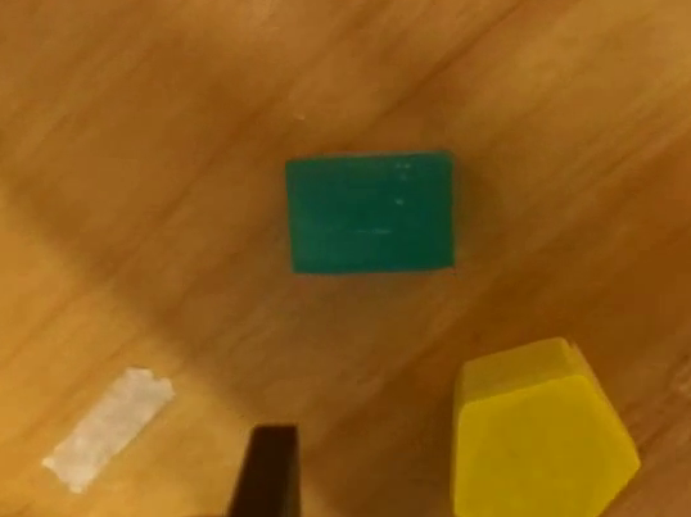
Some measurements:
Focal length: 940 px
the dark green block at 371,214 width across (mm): 23
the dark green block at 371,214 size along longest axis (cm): 3
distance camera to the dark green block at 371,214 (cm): 19
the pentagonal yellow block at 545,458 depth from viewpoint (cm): 19
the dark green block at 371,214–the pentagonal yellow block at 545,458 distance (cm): 6
